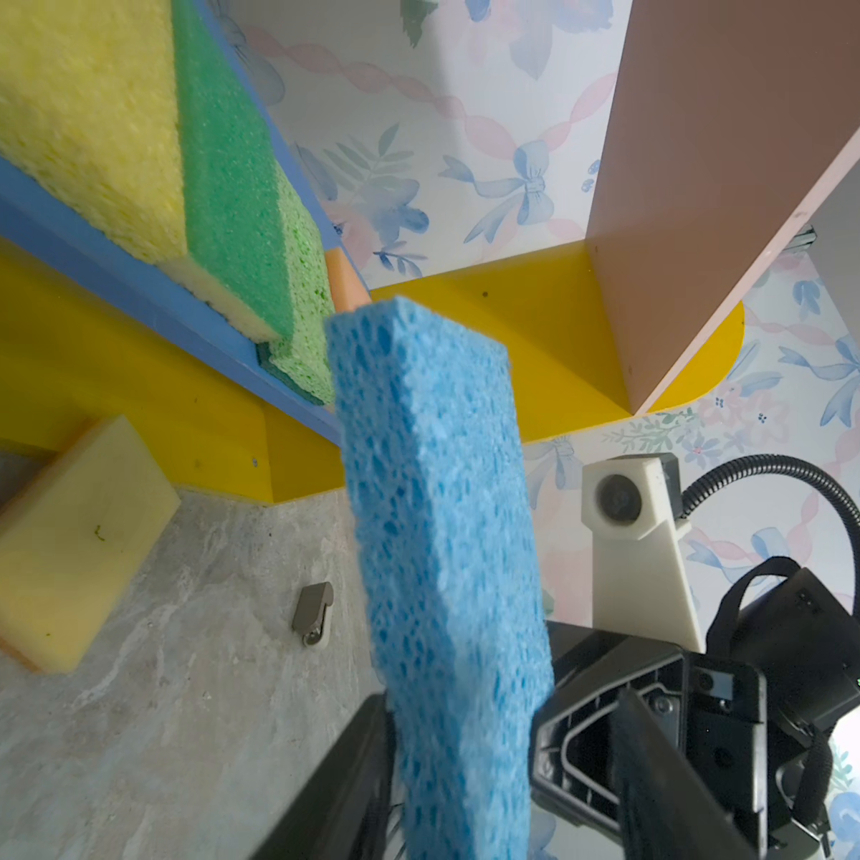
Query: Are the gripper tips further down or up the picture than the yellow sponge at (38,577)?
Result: The gripper tips are further down in the picture.
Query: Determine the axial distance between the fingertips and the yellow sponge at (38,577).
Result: Approximately 0.120 metres.
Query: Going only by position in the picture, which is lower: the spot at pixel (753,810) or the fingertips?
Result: The spot at pixel (753,810) is lower in the picture.
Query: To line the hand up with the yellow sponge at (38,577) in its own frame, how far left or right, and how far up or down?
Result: The gripper should go 0.220 metres left and 0.069 metres down.
